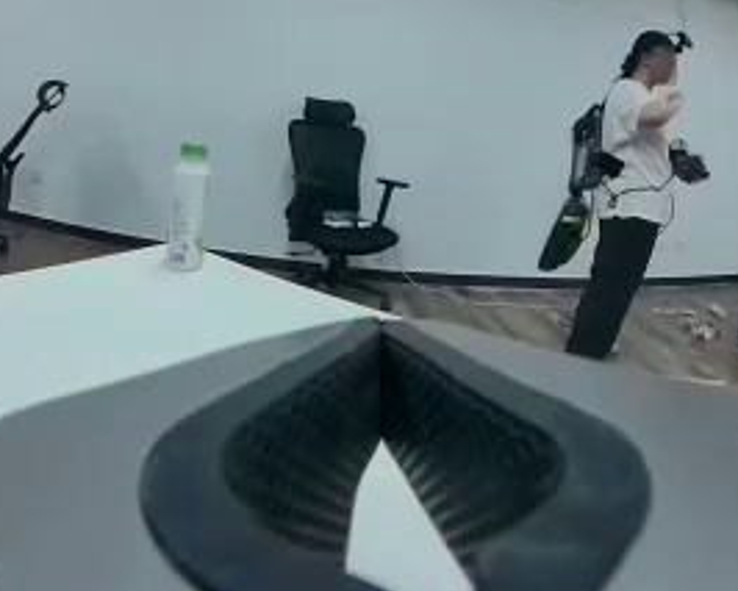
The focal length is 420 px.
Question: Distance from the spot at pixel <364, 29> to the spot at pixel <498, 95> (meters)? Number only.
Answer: 1.04

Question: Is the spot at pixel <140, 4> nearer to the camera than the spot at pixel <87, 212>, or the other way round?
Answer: spot at pixel <140, 4>

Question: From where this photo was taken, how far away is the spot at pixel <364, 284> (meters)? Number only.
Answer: 2.83

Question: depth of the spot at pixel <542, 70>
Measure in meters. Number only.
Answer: 2.53

